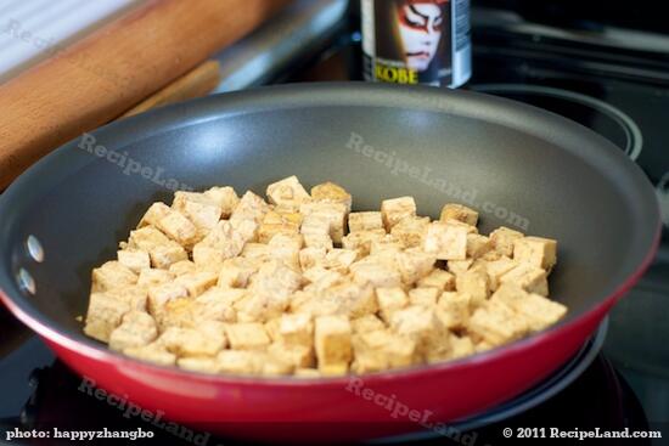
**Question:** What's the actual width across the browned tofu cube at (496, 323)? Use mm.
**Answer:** Close to 17 mm.

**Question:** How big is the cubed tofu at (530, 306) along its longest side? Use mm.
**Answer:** Looks like 27 mm.

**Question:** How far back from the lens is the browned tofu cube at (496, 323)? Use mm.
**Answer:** I'd estimate 591 mm.

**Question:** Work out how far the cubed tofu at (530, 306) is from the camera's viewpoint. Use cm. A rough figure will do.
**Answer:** 60 cm or so.

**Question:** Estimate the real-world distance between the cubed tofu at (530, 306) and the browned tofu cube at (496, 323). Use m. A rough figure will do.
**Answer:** approx 0.02 m

